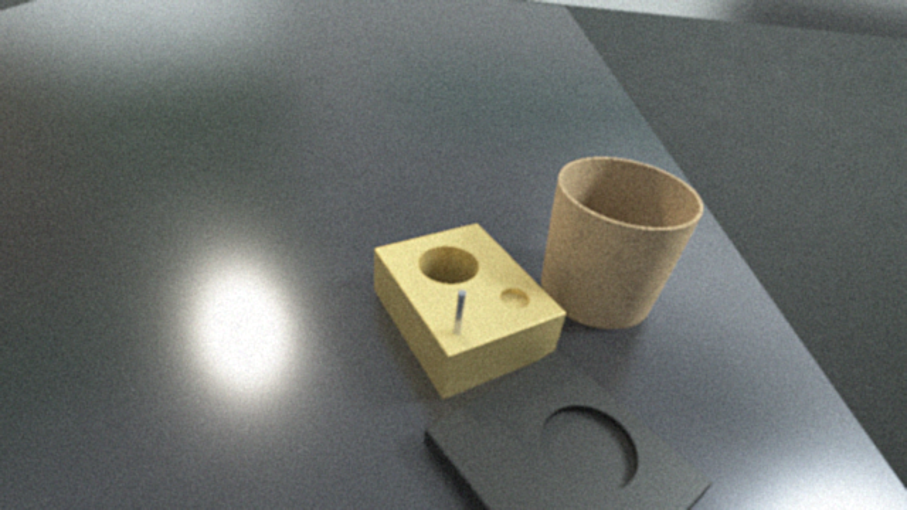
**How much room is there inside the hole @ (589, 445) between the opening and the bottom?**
0.5 centimetres.

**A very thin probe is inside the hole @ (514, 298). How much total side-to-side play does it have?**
1.6 centimetres.

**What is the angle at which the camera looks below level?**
37 degrees.

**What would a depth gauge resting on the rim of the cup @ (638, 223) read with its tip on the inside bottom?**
7.0 centimetres.

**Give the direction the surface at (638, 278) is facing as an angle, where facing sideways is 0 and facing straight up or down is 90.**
4 degrees.

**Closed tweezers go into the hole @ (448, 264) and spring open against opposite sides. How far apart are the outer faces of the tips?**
3.5 centimetres.

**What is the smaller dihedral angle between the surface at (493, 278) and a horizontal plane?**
0 degrees.

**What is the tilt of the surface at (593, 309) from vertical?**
4 degrees.

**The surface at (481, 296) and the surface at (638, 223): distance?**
12.9 centimetres.

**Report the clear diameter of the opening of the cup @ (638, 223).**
7.5 centimetres.

